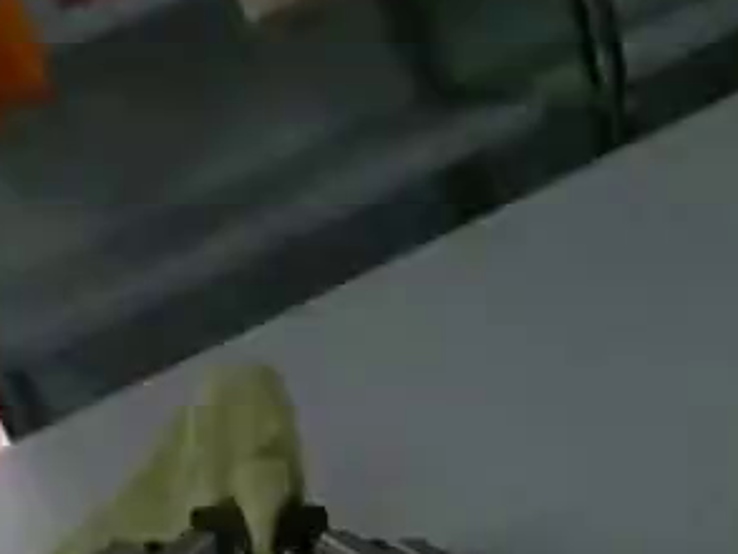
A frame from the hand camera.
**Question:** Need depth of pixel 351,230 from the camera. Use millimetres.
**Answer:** Approximately 1624 millimeters.

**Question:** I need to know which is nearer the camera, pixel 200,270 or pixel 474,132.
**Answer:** Pixel 200,270.

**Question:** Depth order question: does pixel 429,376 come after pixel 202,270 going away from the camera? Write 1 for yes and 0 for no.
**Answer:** 0

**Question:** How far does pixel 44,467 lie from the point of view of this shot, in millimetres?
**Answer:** Approximately 511 millimeters.

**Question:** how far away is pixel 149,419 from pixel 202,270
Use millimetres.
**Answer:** Approximately 622 millimeters.

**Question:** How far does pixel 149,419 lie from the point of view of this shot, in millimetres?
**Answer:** Approximately 532 millimeters.

